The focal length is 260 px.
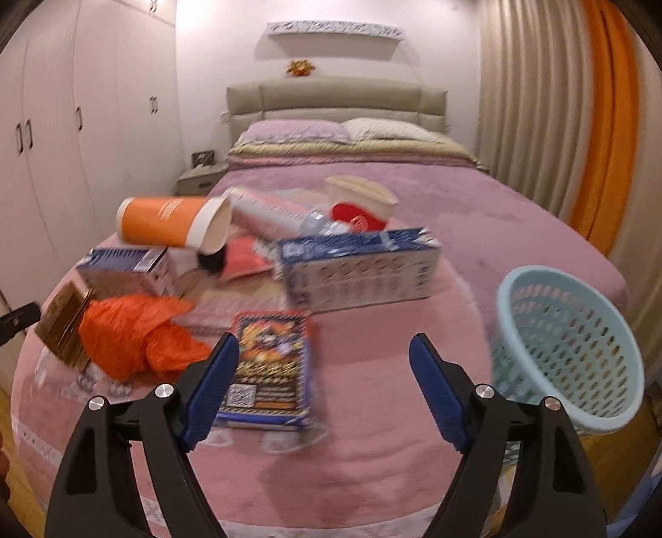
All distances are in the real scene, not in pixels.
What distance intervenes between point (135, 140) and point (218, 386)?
1.85 m

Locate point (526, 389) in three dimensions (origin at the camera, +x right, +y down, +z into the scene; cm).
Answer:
(16.9, 10.3, 16.2)

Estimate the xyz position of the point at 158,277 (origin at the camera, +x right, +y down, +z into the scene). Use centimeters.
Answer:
(-15.3, 0.7, 19.8)

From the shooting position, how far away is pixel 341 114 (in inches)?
71.02

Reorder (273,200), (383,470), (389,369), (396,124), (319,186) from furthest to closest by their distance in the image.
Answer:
(396,124)
(319,186)
(273,200)
(389,369)
(383,470)

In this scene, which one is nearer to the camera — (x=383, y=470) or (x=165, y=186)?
(x=383, y=470)

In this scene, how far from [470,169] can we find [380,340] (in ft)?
5.84

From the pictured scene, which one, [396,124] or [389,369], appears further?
[396,124]

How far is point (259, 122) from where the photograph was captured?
1.64 m

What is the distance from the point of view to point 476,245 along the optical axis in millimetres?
676

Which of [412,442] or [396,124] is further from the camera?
[396,124]

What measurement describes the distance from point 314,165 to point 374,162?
0.36 metres

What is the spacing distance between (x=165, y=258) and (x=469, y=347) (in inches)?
10.73

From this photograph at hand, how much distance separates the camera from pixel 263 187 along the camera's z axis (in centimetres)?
110.2

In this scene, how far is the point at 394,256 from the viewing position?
201 mm

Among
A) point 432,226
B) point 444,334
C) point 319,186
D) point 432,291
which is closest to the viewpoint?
point 444,334

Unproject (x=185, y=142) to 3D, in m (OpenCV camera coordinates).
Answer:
(-1.324, -1.159, 1.929)

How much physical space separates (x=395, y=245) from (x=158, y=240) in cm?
20.6

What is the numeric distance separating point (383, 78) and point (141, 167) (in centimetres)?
200.7

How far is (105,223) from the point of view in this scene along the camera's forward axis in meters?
1.00

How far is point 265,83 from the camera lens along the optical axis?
1652mm

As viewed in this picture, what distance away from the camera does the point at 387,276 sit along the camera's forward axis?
0.21 m

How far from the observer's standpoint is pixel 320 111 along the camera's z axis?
1.79m
